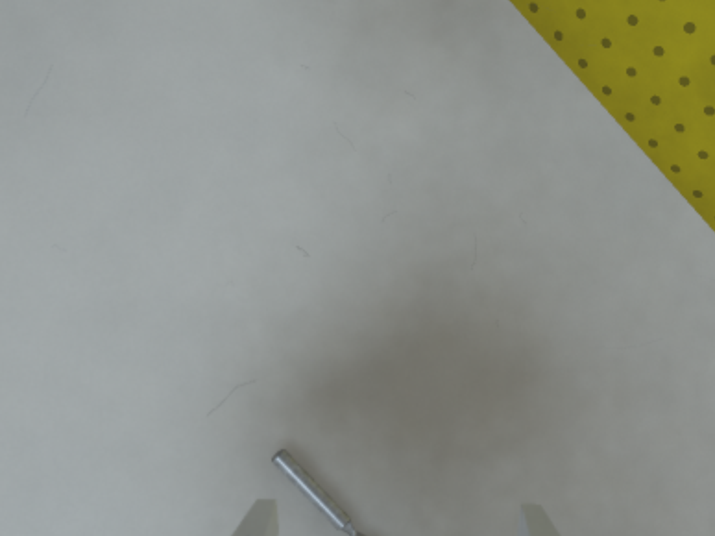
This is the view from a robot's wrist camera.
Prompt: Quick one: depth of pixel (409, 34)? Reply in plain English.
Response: About 21.8 cm.

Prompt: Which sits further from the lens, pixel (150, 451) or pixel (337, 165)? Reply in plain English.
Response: Pixel (337, 165) is farther.

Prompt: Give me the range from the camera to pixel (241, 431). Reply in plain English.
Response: About 17.2 cm.

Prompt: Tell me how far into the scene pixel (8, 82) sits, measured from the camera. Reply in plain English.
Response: That's 17.8 cm.

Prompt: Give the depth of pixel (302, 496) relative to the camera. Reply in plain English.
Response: 17.3 cm.

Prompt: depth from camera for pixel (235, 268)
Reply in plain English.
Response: Depth: 18.3 cm.

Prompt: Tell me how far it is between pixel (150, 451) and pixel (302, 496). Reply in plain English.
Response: Just about 4.2 cm.

